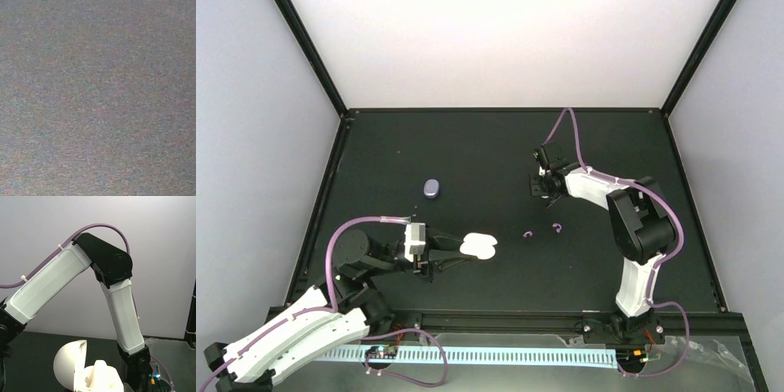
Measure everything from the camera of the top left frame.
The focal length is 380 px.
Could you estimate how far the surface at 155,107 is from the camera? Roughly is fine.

It's roughly 13 cm from the lens.

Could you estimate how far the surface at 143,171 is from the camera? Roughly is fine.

It's roughly 12 cm from the lens.

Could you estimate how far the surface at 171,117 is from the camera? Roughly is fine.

It's roughly 12 cm from the lens.

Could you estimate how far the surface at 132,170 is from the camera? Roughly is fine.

It's roughly 13 cm from the lens.

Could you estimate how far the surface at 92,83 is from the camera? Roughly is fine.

It's roughly 14 cm from the lens.

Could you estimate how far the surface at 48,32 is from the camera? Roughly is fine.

It's roughly 14 cm from the lens.

